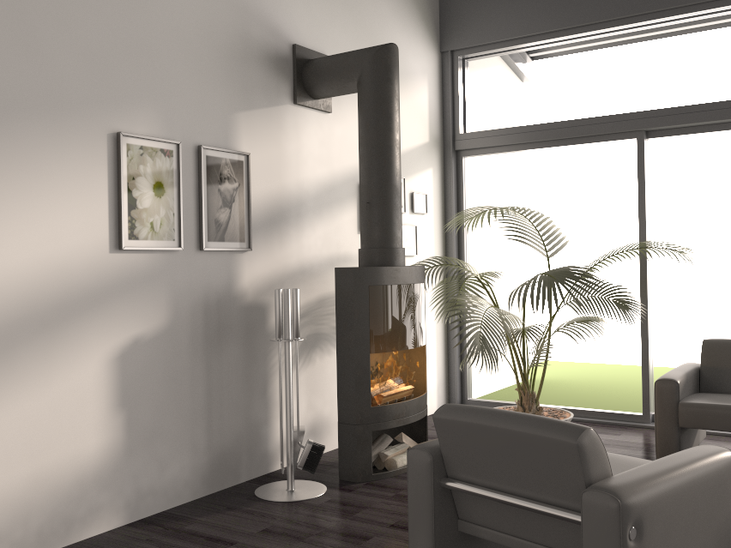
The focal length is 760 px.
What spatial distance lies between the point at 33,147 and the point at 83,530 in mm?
1766

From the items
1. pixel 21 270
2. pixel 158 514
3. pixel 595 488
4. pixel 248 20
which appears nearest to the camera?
pixel 595 488

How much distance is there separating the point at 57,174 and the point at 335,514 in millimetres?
2112

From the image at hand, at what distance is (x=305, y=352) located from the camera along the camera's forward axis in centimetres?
494

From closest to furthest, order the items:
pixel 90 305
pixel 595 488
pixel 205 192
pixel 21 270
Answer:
pixel 595 488 < pixel 21 270 < pixel 90 305 < pixel 205 192

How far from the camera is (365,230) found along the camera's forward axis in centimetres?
464

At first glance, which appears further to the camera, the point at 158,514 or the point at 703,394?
the point at 703,394

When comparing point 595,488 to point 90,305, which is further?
point 90,305

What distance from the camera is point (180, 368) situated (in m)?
4.06

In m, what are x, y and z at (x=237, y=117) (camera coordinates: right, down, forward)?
(-0.75, -0.91, 4.43)

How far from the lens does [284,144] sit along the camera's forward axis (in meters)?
4.78

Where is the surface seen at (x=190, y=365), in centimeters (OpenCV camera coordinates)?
(-94, 49, 411)

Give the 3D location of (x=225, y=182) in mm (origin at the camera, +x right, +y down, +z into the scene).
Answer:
(-798, -522, 4322)

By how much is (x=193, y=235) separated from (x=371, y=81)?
1441 millimetres

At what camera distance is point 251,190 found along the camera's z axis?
4.53m

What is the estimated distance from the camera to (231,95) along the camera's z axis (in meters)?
4.39

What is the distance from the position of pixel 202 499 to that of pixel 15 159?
201 centimetres

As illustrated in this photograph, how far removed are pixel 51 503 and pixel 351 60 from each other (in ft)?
9.75

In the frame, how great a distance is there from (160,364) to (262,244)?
103cm

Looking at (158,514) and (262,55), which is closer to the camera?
(158,514)

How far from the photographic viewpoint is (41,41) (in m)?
3.39

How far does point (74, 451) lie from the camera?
11.6 feet

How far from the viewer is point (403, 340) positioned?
14.9ft
